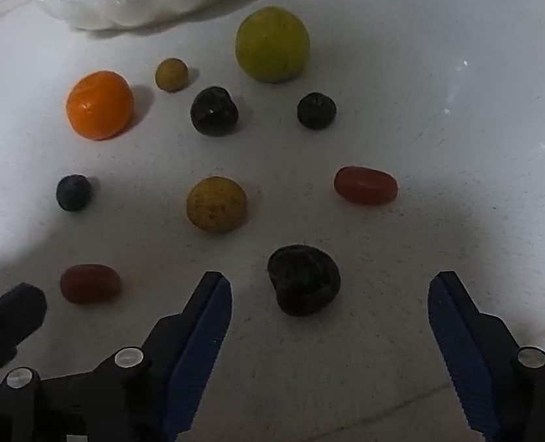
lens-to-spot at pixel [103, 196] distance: 21.6 centimeters.
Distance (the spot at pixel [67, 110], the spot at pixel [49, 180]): 4.6 centimeters.
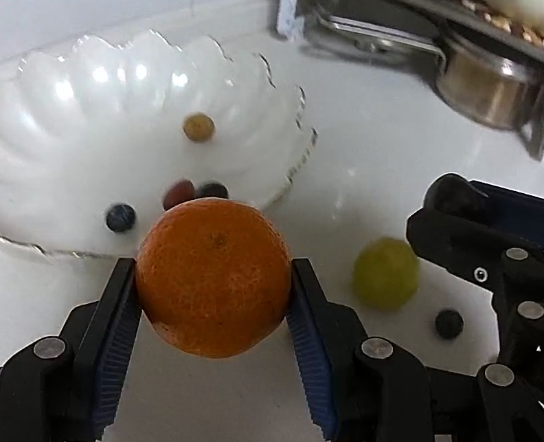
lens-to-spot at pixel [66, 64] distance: 35.6 centimeters.
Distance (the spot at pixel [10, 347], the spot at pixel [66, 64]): 27.4 centimeters.
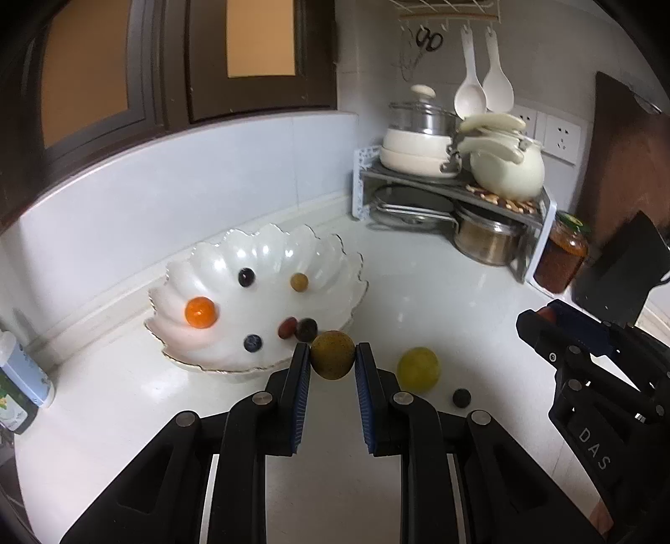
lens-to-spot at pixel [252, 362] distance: 27.5 centimeters.
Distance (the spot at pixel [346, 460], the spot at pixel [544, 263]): 46.7 centimeters.
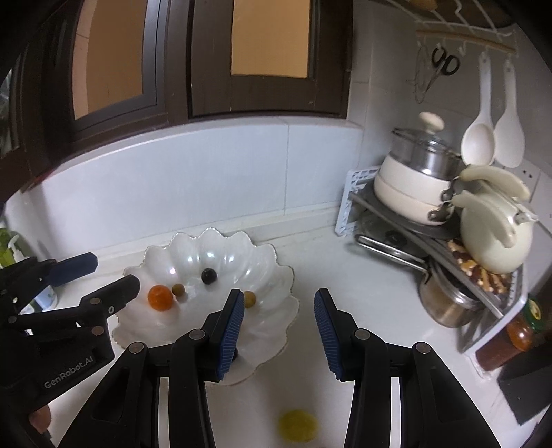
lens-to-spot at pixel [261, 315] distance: 31.0 centimeters.
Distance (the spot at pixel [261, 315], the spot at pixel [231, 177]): 24.8 centimeters.
